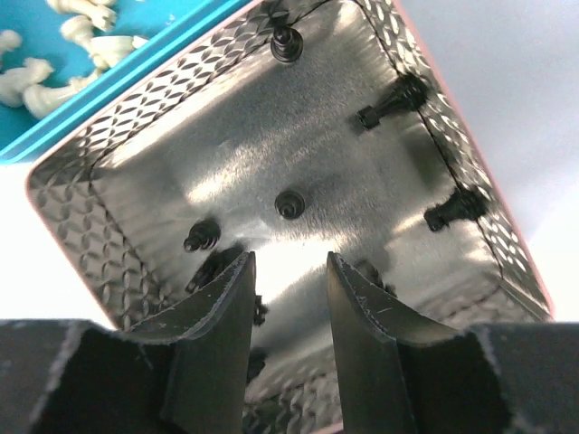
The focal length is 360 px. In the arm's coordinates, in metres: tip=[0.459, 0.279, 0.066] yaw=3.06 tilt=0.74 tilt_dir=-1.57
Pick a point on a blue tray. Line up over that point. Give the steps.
Blue tray: at (174, 23)
Where the gripper would land: (297, 237)
Error right in the image ≈ -0.039 m
Error up in the image ≈ 0.089 m
Image right, in the arm's axes = (cos(yaw), sin(yaw)) = (cos(3.06), sin(3.06)) = (-0.997, 0.082)
Image up, in the arm's axes = (-sin(yaw), cos(yaw)) = (-0.082, -0.997)
Move = error right × image right + error up × image up = -0.039 × (-0.997, 0.082) + 0.089 × (-0.082, -0.997) = (0.032, -0.092) m
Goal = tip + move = (0.459, 0.279) + (0.032, -0.092) = (0.491, 0.187) m
Distance to move = √(0.032² + (-0.092)²) = 0.097 m
Already lined up (within 0.02 m)? 0.097 ≥ 0.02, so no
